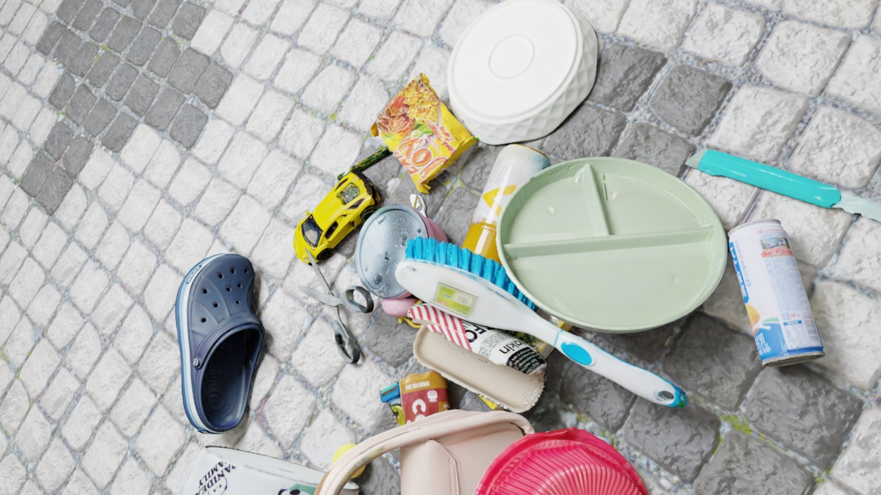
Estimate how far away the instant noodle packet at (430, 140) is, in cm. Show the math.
Opposite edges: (393, 97), (450, 165)
Physical size parallel to the image plane ~ 11.7 cm
Apparent size = sqrt((450 - 393)**2 + (165 - 97)**2) = 89 px
Focal length ~ 630 px
Depth = focal length * physical size / apparent size = 630 * 11.7 / 89 = 82.8 cm
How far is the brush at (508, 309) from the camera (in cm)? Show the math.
Opposite edges: (395, 268), (684, 393)
Physical size parallel to the image plane ~ 32.4 cm
Apparent size = sqrt((684 - 395)**2 + (393 - 268)**2) = 315 px
Depth = focal length * physical size / apparent size = 630 * 32.4 / 315 = 64.8 cm
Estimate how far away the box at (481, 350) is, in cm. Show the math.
Opposite edges: (407, 314), (544, 383)
Physical size parallel to the image plane ~ 16.5 cm
Apparent size = sqrt((544 - 407)**2 + (383 - 314)**2) = 153 px
Depth = focal length * physical size / apparent size = 630 * 16.5 / 153 = 67.9 cm
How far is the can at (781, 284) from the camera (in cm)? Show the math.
Opposite edges: (753, 221), (794, 364)
Physical size parallel to the image plane ~ 14.2 cm
Apparent size = sqrt((794 - 753)**2 + (364 - 221)**2) = 149 px
Depth = focal length * physical size / apparent size = 630 * 14.2 / 149 = 60.0 cm
